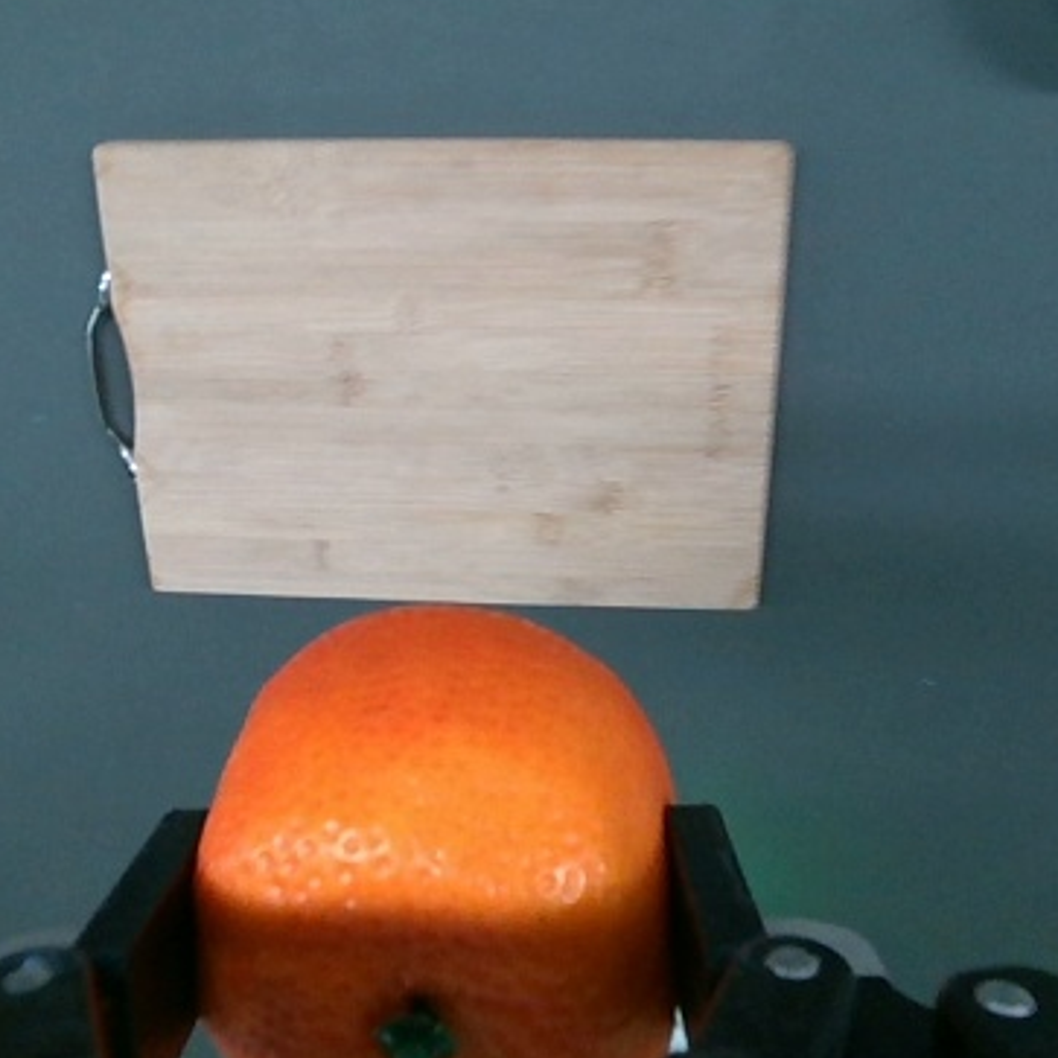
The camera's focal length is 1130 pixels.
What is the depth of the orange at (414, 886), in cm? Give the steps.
Physical span ≈ 5.8 cm
Endpoints: (196, 886), (665, 886)
Apparent span = 665 - 196 = 469 px
Distance from the camera = focal length · physical span / apparent span = 1130 · 5.8 / 469 = 14.0 cm
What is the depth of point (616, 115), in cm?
52.7
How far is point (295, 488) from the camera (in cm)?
59.2
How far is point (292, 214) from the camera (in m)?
0.541
